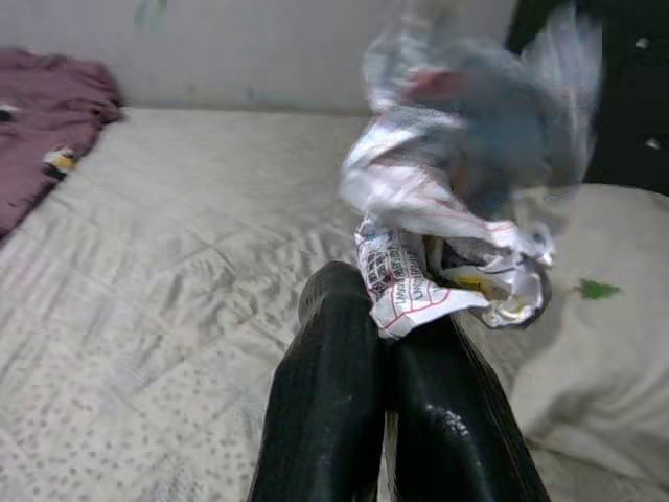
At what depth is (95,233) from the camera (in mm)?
767

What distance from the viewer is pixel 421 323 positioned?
0.207ft

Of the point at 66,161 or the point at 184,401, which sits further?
the point at 66,161

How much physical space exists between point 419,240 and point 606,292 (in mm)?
555

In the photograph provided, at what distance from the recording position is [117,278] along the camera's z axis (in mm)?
673

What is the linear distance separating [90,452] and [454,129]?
52.2cm

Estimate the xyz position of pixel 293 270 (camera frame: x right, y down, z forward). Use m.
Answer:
(-0.070, 0.036, 0.726)

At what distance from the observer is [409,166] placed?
0.247ft

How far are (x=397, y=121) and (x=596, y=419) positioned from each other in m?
0.515

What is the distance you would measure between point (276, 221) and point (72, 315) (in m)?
0.385

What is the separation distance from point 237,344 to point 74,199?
1.731 feet

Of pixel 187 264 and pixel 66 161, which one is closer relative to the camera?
pixel 187 264

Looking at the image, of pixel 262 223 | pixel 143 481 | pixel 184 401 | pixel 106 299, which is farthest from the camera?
pixel 262 223

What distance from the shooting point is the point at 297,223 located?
2.779 feet

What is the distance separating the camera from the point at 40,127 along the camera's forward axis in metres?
1.024

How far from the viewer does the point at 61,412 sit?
0.484 meters

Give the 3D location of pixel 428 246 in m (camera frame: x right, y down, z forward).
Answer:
(0.016, 0.000, 0.074)

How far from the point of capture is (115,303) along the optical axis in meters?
0.628

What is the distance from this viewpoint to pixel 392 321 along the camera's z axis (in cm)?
6.5

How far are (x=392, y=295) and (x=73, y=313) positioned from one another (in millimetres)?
666

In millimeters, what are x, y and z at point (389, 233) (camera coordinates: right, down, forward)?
(9, -3, 73)

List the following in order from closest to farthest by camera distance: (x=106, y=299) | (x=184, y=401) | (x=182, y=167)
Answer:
(x=184, y=401), (x=106, y=299), (x=182, y=167)

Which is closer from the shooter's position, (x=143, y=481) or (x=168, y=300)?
(x=143, y=481)
